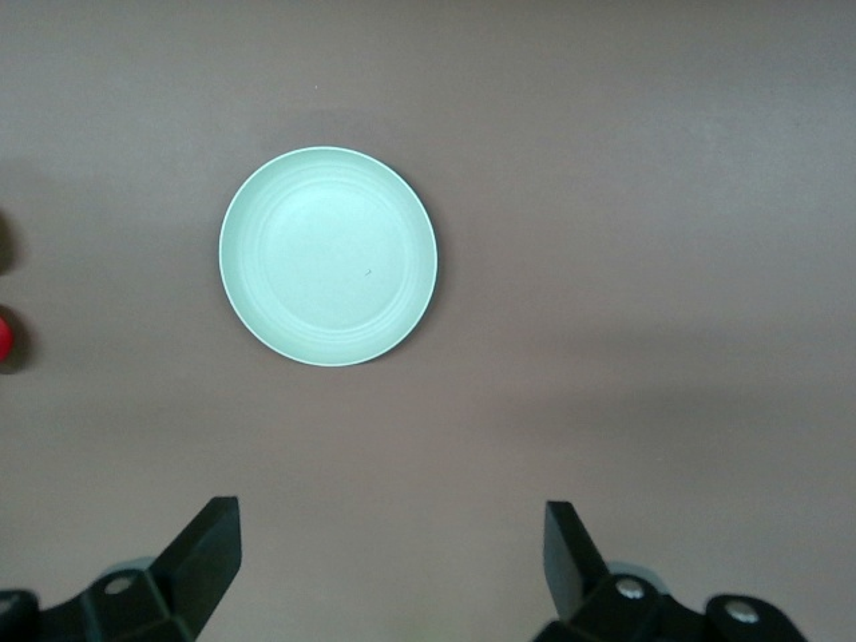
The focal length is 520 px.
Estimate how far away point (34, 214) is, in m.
0.56
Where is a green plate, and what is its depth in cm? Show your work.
Position in the image: (328, 246)
Edges: (328, 147), (328, 365)
Span in the image = 365 - 147 = 218 px
Physical span: about 22.7 cm
Distance = focal length * physical span / span in the image = 520 * 22.7 / 218 = 54.1 cm
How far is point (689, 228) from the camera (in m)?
0.55
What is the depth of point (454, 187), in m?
0.54
